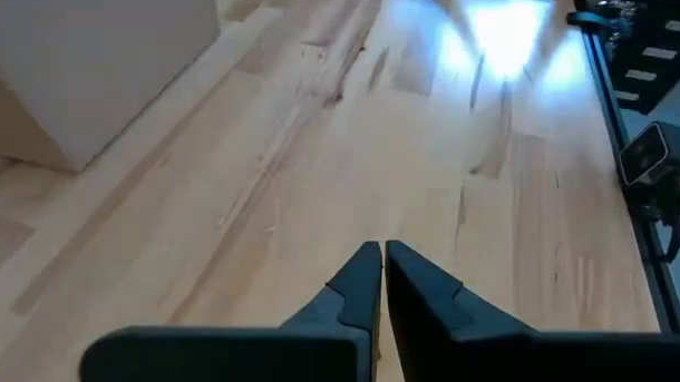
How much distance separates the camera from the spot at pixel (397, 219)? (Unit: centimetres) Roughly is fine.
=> ~28 centimetres.
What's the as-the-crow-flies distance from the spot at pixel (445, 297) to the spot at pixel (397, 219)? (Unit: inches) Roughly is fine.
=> ~8 inches.
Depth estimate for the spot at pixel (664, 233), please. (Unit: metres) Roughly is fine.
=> ~0.27 metres.
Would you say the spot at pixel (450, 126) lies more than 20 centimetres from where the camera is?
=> Yes.
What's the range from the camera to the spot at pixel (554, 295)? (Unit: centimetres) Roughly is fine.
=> ~25 centimetres.
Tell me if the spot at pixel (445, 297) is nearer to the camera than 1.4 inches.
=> No.
